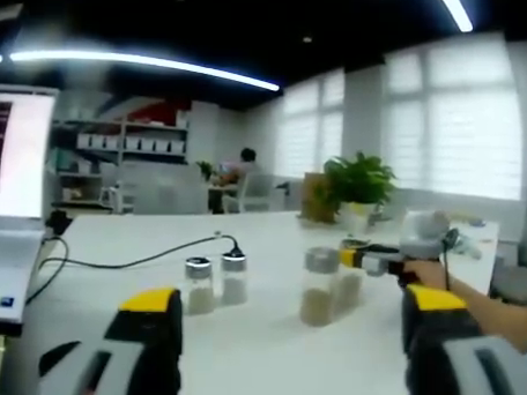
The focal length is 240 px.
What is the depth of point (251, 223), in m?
1.097
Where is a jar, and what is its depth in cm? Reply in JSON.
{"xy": [321, 260], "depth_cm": 34.0}
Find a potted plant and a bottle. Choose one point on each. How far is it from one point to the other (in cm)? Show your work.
Potted plant: at (360, 185), depth ≈ 106.5 cm
Bottle: at (234, 260), depth ≈ 39.0 cm
Offset in the image plane ≈ 42.2 cm
Depth offset = 106.5 − 39.0 = 67.5 cm
Straight-line distance = √(offset in the image plane² + depth offset²) = √(42.2² + 67.5²) = 79.6 cm
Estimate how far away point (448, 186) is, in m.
2.117
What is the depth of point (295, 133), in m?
4.187
